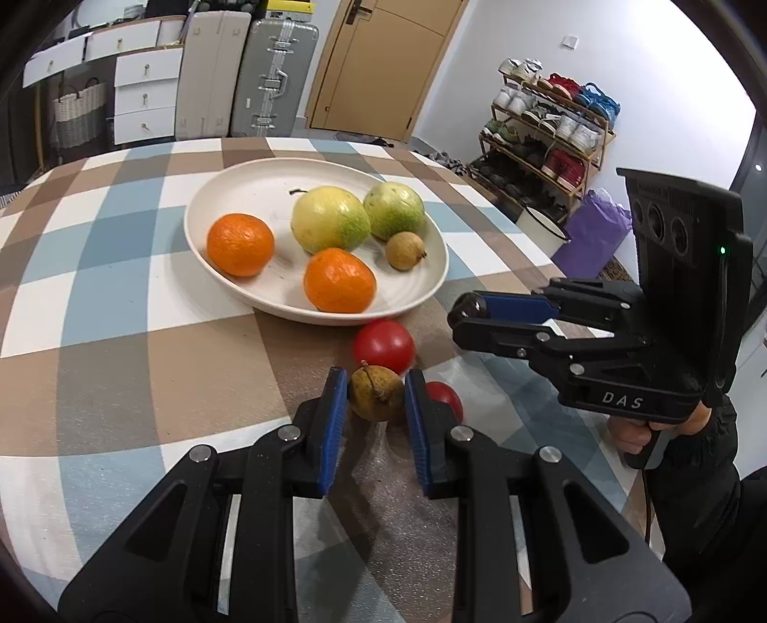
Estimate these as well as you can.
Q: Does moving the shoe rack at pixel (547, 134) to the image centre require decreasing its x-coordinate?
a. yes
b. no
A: a. yes
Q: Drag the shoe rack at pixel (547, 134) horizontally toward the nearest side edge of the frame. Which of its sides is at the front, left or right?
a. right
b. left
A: a. right
